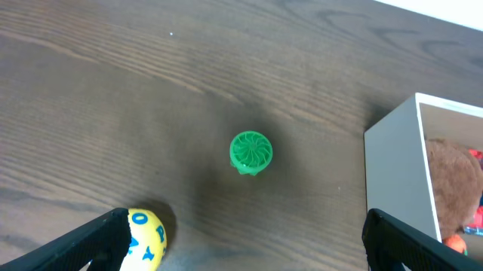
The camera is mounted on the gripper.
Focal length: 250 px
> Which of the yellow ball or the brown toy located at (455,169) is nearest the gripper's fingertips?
the yellow ball
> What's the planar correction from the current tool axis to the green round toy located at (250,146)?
0.009 meters to the right / 0.069 meters down
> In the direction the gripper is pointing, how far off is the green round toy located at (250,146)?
0.189 meters
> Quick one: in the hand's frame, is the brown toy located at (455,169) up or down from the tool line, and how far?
0.073 meters down
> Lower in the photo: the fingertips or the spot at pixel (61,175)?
the fingertips
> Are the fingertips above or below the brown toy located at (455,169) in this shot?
below
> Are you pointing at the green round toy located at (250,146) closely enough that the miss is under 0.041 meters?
no
